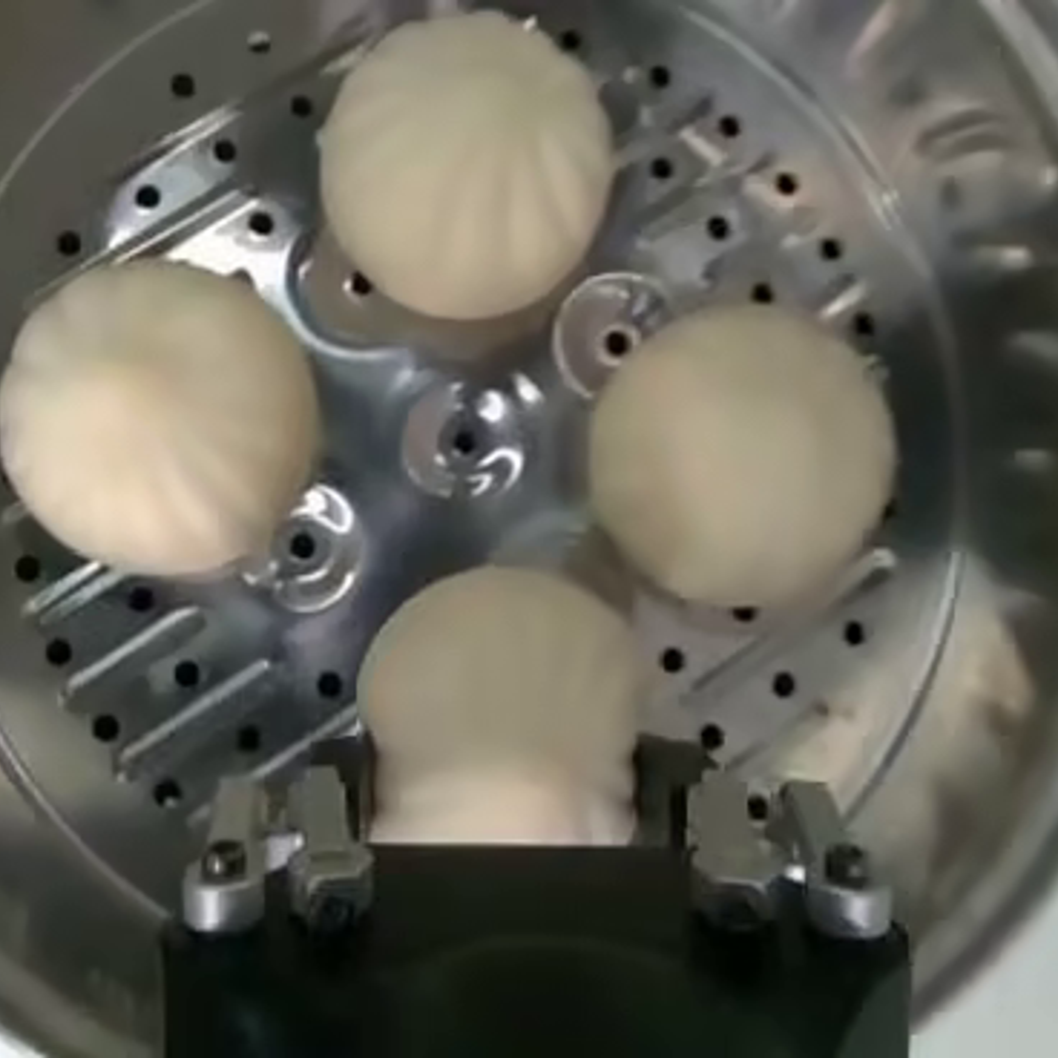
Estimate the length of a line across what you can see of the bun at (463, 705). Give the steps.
Actual span ≈ 6.5 cm
Opposite edges: (363, 705), (636, 705)
Span in the image = 636 - 363 = 273 px
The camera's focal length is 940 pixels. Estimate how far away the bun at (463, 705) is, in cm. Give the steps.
Depth = focal length × actual span / span in the image = 940 × 6.5 / 273 = 22.4 cm
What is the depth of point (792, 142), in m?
0.262
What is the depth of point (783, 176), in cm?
26.4
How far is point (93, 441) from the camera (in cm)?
20.7
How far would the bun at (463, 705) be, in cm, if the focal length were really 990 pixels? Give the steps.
Depth = focal length × actual span / span in the image = 990 × 6.5 / 273 = 23.6 cm
